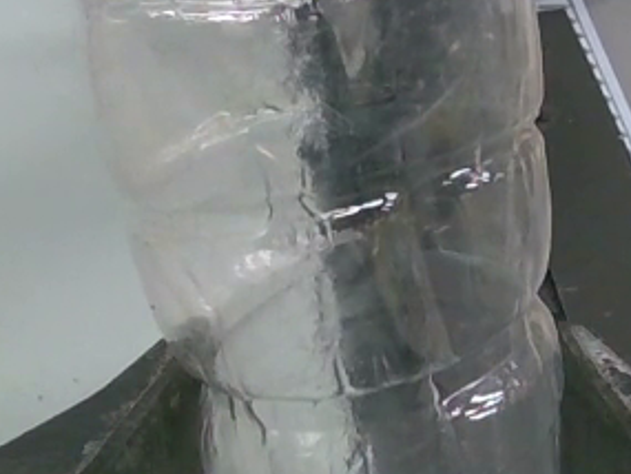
Relative to the camera, the surface at x=410, y=120 sits at a depth of 10.4 centimetres.
From the lens, the surface at x=459, y=114 is about 10.7 centimetres away.
The distance between the camera and the surface at x=432, y=145 comes out to 10.6 centimetres.
The direct distance between the surface at x=432, y=145 and the surface at x=459, y=114 works out to 0.5 centimetres.
The photo places the surface at x=466, y=424 at a depth of 11.4 centimetres.
The estimated distance from the surface at x=466, y=424 to the surface at x=120, y=266 is 26.6 centimetres.
